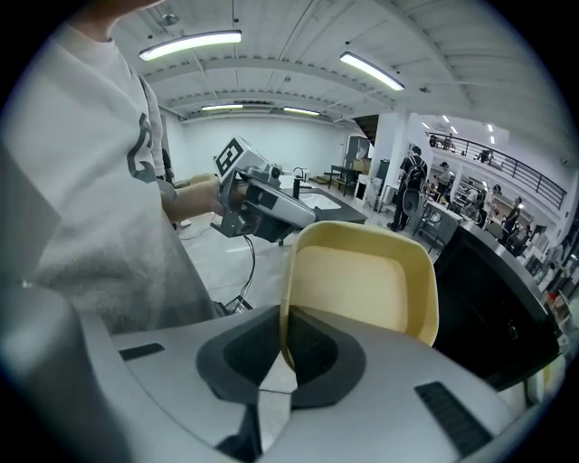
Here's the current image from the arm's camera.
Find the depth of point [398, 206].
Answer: Looks like 248.6 centimetres.
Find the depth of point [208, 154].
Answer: Looks like 442.1 centimetres.
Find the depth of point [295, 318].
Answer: Looks like 7.7 centimetres.
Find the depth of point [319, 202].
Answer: Looks like 117.4 centimetres.
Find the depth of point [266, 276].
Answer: Looks like 146.1 centimetres.
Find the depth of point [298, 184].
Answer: Looks like 106.5 centimetres.
